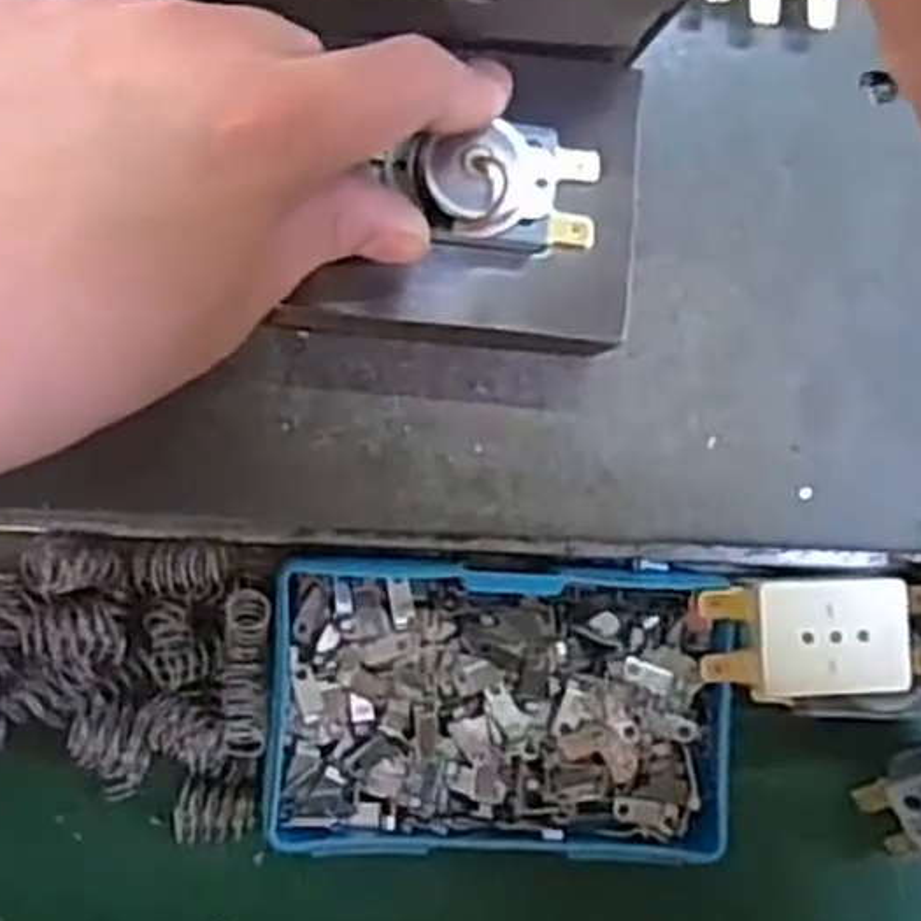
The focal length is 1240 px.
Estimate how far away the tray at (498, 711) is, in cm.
31.6
